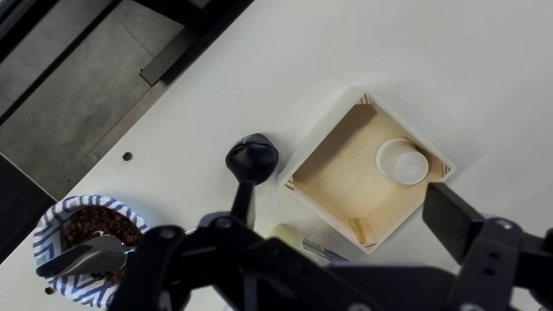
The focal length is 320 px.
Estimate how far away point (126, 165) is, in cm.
39.6
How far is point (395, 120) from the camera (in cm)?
33.3
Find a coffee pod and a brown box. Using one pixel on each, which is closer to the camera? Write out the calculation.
Coffee pod: at (402, 160), depth: about 34.1 cm
Brown box: at (345, 172), depth: about 39.6 cm
Depths: 34.1 < 39.6
Closer to the camera: coffee pod
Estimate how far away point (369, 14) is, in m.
0.35
